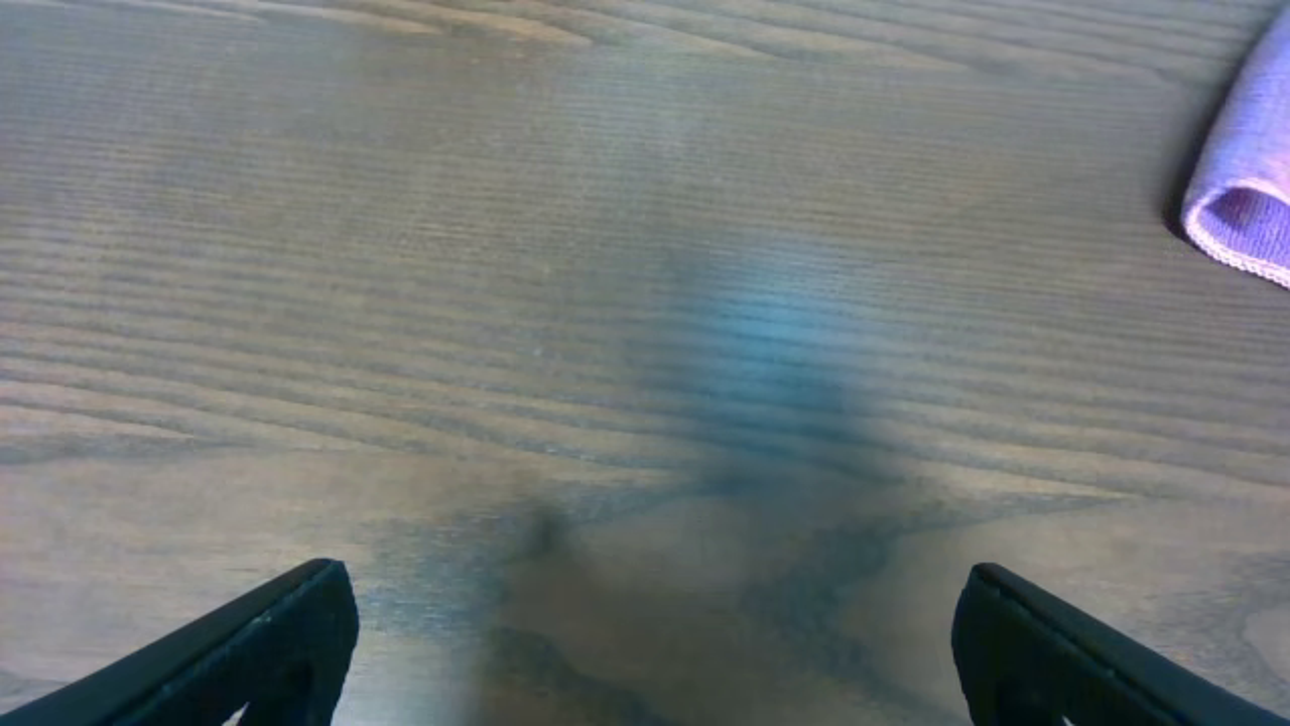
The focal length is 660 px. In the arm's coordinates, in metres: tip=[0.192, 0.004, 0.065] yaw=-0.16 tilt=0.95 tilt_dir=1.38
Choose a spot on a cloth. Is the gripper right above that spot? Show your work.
Cloth: at (1238, 192)
Where the gripper would land: (629, 648)
Error right in the picture ≈ 0.220 m
Error up in the picture ≈ 0.156 m
Picture right, in the arm's axes = (cos(yaw), sin(yaw)) = (cos(-0.16), sin(-0.16)) = (0.987, -0.159)
Picture up, in the arm's axes = (-sin(yaw), cos(yaw)) = (0.159, 0.987)
Move = error right × picture right + error up × picture up = 0.220 × (0.987, -0.159) + 0.156 × (0.159, 0.987) = (0.242, 0.119) m
New position = tip + move = (0.192, 0.004) + (0.242, 0.119) = (0.434, 0.123) m
Length of the move = √(0.242² + 0.119²) = 0.270 m
Lined up (within 0.02 m)? 0.270 ≥ 0.02, so no
